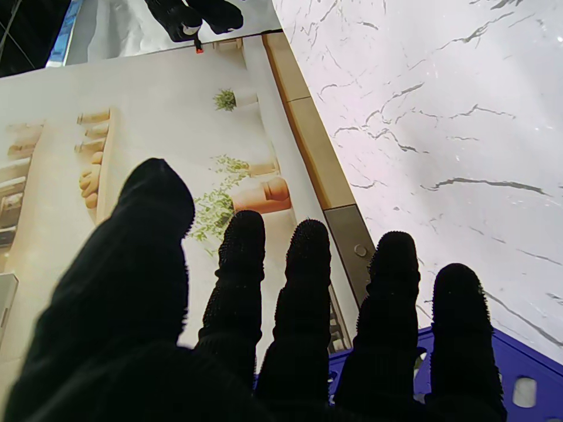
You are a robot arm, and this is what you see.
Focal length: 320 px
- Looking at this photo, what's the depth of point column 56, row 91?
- Estimated at 1.061 m.
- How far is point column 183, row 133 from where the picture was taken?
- Looks like 0.911 m.
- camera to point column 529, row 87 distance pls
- That's 0.162 m.
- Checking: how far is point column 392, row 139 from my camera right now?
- That's 0.328 m.
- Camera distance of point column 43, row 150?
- Roughly 0.915 m.
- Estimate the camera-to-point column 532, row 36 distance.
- 0.155 m, roughly.
